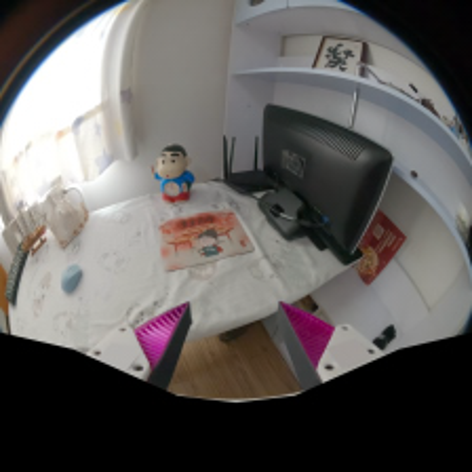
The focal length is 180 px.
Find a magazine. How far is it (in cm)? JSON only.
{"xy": [207, 237], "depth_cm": 55.8}
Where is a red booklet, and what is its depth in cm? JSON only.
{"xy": [380, 249], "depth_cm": 53.4}
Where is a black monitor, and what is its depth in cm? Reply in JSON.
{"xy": [321, 165], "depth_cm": 41.2}
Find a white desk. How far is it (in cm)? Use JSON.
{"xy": [148, 285], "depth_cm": 42.0}
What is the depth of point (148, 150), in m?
0.77
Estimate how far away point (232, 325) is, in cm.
38.7
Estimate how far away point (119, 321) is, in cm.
33.4
